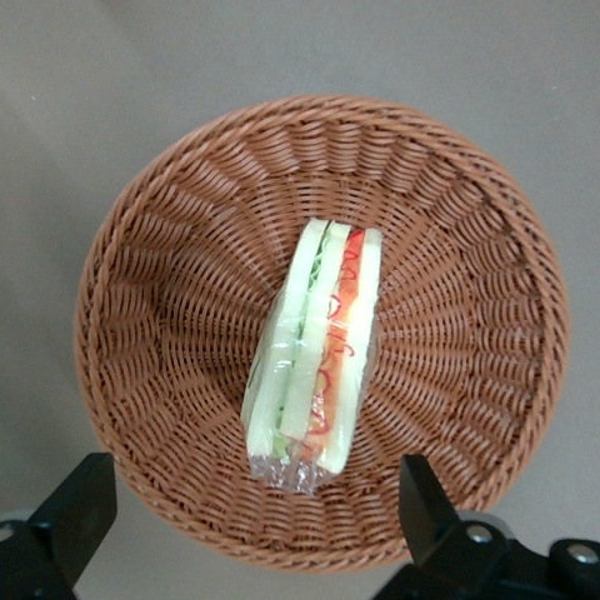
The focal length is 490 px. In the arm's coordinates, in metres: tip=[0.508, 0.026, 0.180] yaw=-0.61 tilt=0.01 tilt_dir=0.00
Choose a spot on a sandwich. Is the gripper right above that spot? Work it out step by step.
Sandwich: pixel (311, 356)
Where the gripper would land: (269, 395)
Offset right in the picture ≈ 0.021 m
Offset up in the picture ≈ 0.014 m
Picture right, in the arm's axes = (cos(yaw), sin(yaw)) = (cos(-0.61), sin(-0.61)) = (0.820, -0.573)
Picture up, in the arm's axes = (-sin(yaw), cos(yaw)) = (0.573, 0.820)
Move = offset right · picture right + offset up · picture up = 0.021 · (0.820, -0.573) + 0.014 · (0.573, 0.820) = (0.025, -0.001) m
New position = tip + move = (0.508, 0.026) + (0.025, -0.001) = (0.533, 0.025) m
Length of the move = √(0.025² + (-0.001)²) = 0.025 m
Lined up (within 0.02 m)? 0.025 ≥ 0.02, so no
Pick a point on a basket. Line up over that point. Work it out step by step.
Basket: pixel (170, 288)
Where the gripper would land: (269, 395)
Offset right in the picture ≈ -0.069 m
Offset up in the picture ≈ 0.038 m
Picture right, in the arm's axes = (cos(yaw), sin(yaw)) = (cos(-0.61), sin(-0.61)) = (0.820, -0.573)
Picture up, in the arm's axes = (-sin(yaw), cos(yaw)) = (0.573, 0.820)
Move = offset right · picture right + offset up · picture up = -0.069 · (0.820, -0.573) + 0.038 · (0.573, 0.820) = (-0.035, 0.071) m
New position = tip + move = (0.508, 0.026) + (-0.035, 0.071) = (0.473, 0.097) m
Length of the move = √((-0.035)² + 0.071²) = 0.079 m
Lined up before moving (within 0.02 m)? 0.079 ≥ 0.02, so no
